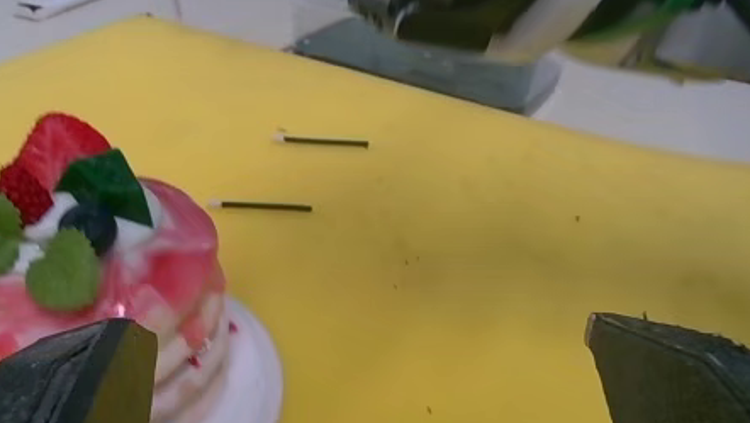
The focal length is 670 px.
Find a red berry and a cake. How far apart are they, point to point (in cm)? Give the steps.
Red berry: at (17, 186), depth: about 17.9 cm
Cake: at (70, 242), depth: about 17.0 cm
Difference in the image plane: about 2.3 cm
Depth difference = 17.9 - 17.0 = 0.9 cm
Straight-line distance = sqrt(difference in the image plane^2 + depth difference^2) = sqrt(2.3^2 + 0.9^2) = 2.5 cm
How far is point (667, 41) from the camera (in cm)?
19.6
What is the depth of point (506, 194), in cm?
36.5
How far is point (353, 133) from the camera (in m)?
0.41
